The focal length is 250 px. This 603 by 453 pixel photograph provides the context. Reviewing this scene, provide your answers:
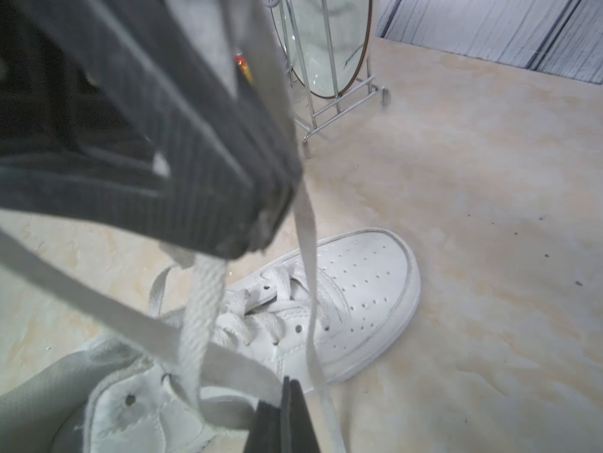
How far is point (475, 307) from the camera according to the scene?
18.5 centimetres

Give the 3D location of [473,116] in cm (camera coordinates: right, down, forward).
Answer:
(17.9, -10.6, 28.9)

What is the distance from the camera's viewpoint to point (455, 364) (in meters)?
0.168

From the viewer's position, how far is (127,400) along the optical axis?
0.313ft

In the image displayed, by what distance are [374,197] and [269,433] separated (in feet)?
0.726

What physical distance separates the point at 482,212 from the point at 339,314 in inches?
6.46

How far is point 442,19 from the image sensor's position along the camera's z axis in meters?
0.378

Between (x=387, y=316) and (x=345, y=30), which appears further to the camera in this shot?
(x=345, y=30)

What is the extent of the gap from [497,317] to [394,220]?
98mm

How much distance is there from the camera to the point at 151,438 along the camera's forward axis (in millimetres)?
100

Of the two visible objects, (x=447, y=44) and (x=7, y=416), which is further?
(x=447, y=44)

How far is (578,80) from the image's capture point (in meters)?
0.287

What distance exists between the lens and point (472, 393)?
15.8cm

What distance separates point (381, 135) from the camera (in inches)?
11.90

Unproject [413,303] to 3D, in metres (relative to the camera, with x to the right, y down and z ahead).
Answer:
(0.067, 0.044, 0.158)

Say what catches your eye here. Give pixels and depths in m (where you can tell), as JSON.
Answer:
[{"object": "shoe", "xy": [363, 282], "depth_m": 0.152}, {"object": "wire stand", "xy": [327, 46]}]

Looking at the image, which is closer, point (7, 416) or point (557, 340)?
point (7, 416)

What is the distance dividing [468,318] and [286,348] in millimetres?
133
